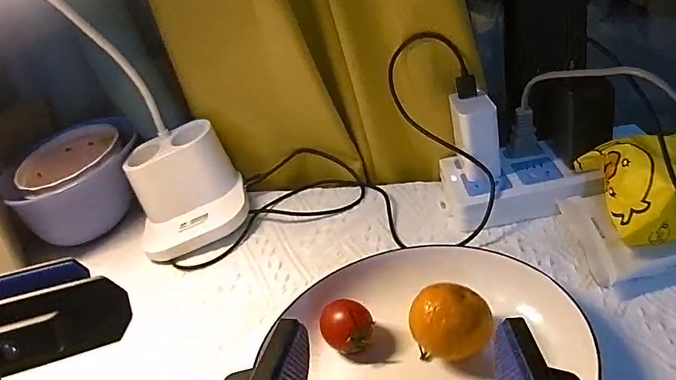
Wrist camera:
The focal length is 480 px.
The side of the image the red cherry tomato at pixel (347, 325) must move toward to reach the small orange at pixel (451, 322) is the right.
Horizontal move in the image needed to bring the small orange at pixel (451, 322) to the lit desk lamp: left.
Pushing the lit desk lamp to the small orange at pixel (451, 322) moves it, in depth from the camera, closer
Measured against the red cherry tomato at pixel (347, 325), the power strip falls to the right in the image.
Toward the lit desk lamp, the small orange at pixel (451, 322) must move in the image in this vertical direction: up.
the depth move for the red cherry tomato at pixel (347, 325) to reach the lit desk lamp, relative to the camera, is farther
the depth move for the power strip to reach the small orange at pixel (451, 322), relative to the camera, is closer
